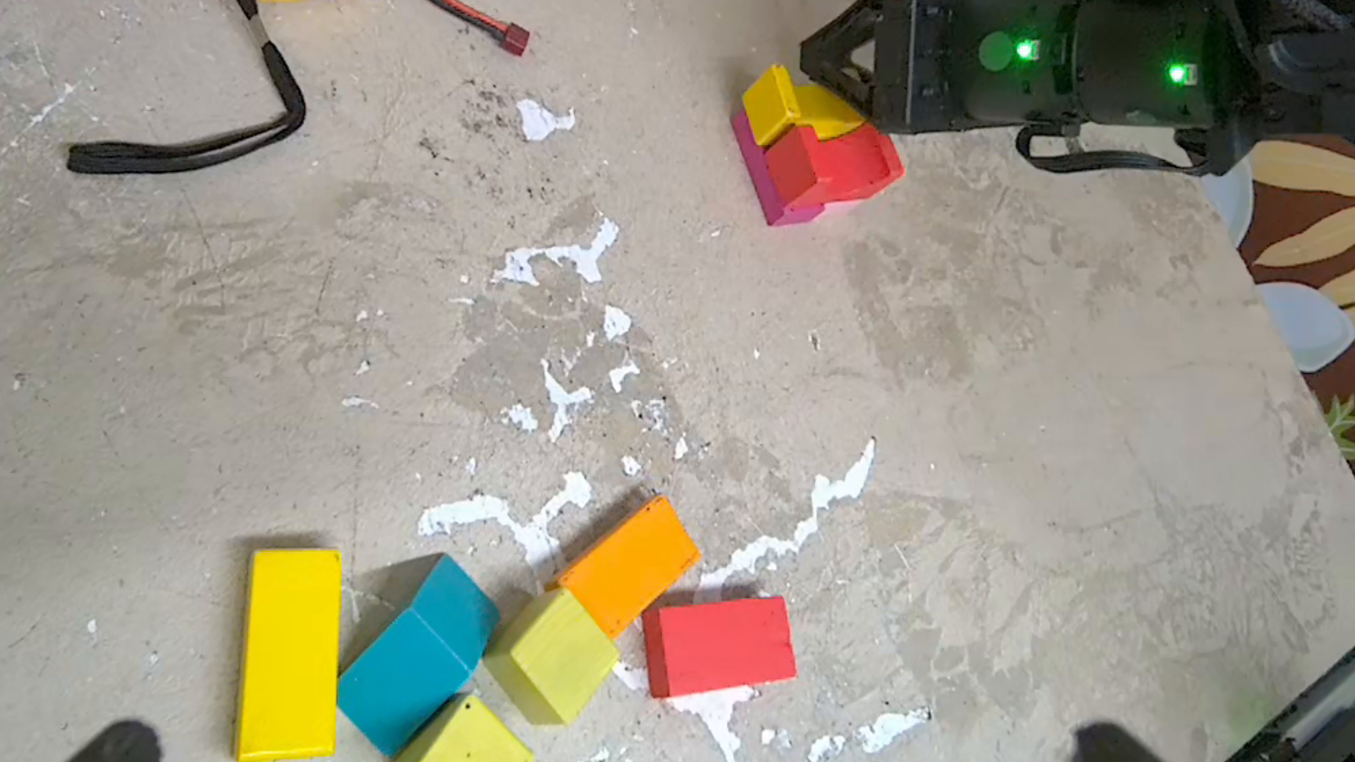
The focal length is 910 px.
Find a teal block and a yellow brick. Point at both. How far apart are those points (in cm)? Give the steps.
Teal block: pixel (406, 677), depth ≈ 29.6 cm
Yellow brick: pixel (288, 677), depth ≈ 28.4 cm
Difference in the image plane ≈ 3.4 cm
Depth difference = 29.6 − 28.4 = 1.2 cm
Total distance = √(difference in the image plane² + depth difference²) = √(3.4² + 1.2²) = 3.6 cm
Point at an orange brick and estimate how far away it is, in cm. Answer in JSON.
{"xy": [650, 553], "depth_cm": 35.5}
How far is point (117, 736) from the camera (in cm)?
8.9
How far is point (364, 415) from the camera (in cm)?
34.0
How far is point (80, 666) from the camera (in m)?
0.274
